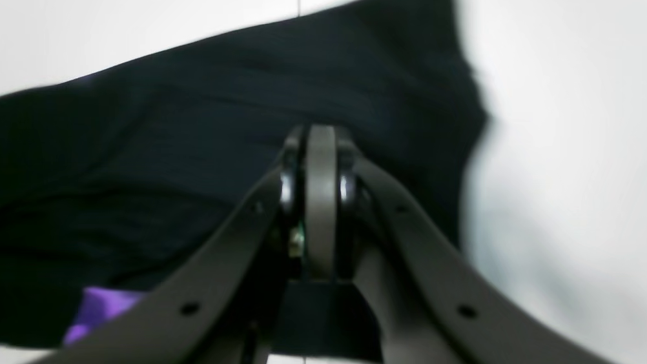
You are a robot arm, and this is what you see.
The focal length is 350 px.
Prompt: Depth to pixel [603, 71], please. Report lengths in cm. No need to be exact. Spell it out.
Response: Eighteen centimetres.

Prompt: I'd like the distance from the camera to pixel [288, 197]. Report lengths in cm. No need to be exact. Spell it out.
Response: Nine centimetres.

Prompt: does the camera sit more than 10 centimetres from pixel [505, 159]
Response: Yes.

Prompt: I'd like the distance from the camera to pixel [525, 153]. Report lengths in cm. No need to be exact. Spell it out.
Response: Nineteen centimetres.

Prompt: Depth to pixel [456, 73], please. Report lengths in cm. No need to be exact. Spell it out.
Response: Twenty centimetres.

